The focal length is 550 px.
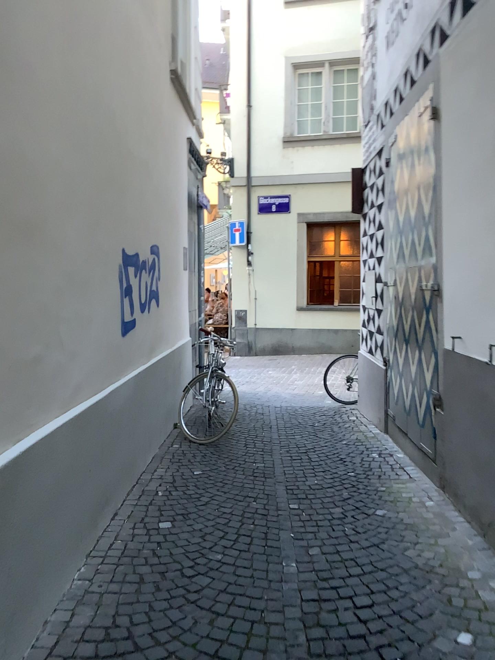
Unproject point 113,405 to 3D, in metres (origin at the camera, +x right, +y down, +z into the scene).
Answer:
(-0.80, 0.49, 3.29)

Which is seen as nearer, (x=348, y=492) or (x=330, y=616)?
(x=330, y=616)

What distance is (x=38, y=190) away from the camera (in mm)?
2223

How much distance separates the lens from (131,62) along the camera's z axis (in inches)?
153

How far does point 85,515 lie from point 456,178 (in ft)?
9.21

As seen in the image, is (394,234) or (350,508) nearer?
(350,508)

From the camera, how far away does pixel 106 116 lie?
322 cm

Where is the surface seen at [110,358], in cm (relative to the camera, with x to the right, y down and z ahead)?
(-83, 22, 336)

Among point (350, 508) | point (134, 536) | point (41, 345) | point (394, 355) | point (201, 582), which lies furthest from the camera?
point (394, 355)

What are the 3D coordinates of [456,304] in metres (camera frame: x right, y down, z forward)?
(1.29, -0.11, 3.37)

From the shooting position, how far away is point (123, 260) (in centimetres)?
367

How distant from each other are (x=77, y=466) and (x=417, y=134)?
3.28 metres

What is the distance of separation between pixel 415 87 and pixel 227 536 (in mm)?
3388

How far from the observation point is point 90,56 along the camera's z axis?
291 cm

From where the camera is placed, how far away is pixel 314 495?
3715mm

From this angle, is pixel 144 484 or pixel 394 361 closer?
pixel 144 484

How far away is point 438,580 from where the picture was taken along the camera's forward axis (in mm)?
2564

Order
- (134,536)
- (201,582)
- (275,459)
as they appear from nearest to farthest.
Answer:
(201,582) < (134,536) < (275,459)

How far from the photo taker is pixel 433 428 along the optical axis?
3.75 meters

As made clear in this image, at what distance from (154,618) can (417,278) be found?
3008 millimetres

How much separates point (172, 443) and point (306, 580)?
247 centimetres

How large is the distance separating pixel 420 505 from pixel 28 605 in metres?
2.36

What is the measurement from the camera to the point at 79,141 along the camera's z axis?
275 cm
